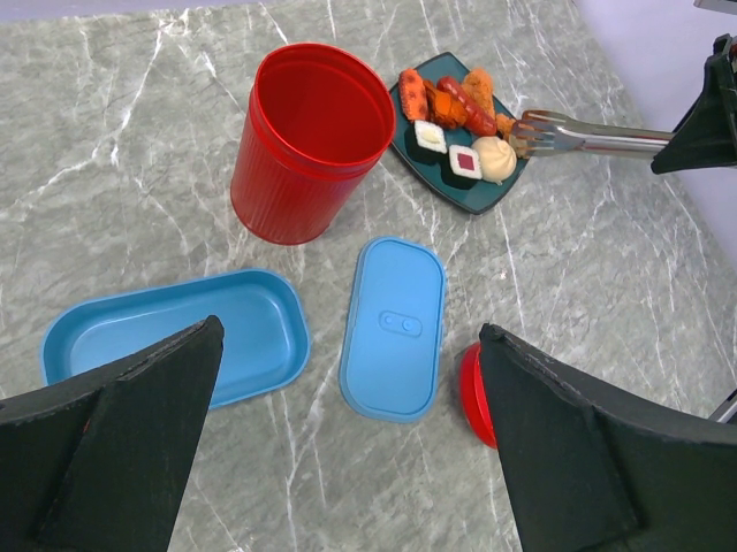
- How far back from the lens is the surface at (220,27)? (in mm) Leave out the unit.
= 491
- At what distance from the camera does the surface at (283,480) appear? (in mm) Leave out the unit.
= 380
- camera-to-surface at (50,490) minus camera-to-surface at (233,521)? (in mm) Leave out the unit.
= -287
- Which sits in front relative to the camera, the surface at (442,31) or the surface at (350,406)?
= surface at (350,406)
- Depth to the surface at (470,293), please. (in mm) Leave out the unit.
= 509
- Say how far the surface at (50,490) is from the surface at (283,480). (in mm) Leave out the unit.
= 339
